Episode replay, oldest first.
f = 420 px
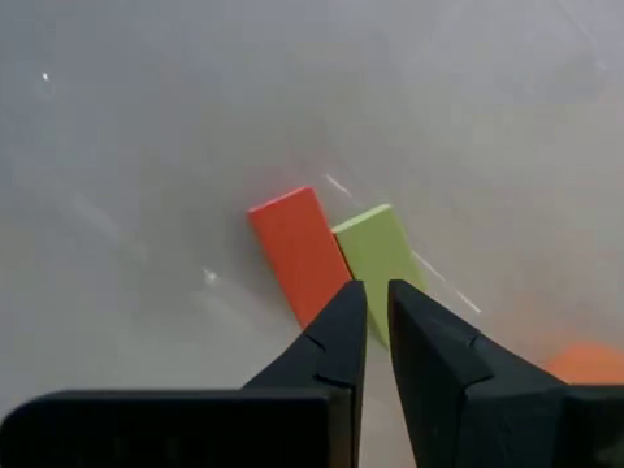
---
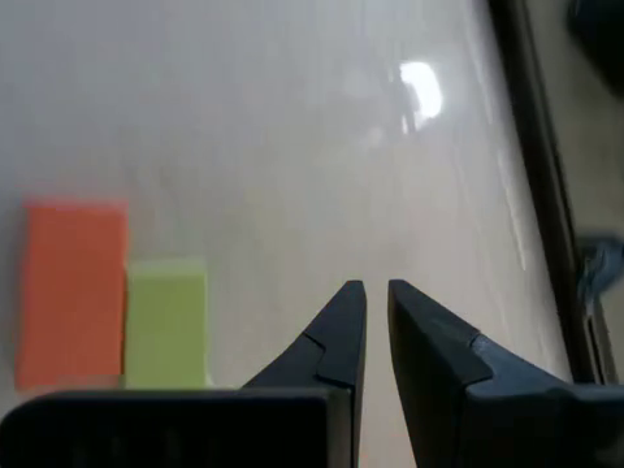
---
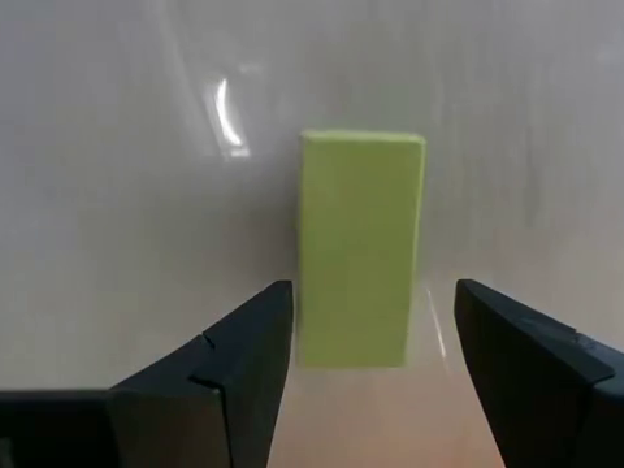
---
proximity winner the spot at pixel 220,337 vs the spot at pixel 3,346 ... the spot at pixel 220,337
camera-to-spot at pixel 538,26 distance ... 10.7 cm
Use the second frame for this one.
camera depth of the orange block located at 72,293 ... 14.5 cm
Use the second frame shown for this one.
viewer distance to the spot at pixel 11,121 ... 14.8 cm
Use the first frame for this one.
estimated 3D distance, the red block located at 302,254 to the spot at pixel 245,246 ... 2.9 cm
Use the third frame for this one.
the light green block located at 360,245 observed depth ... 10.7 cm
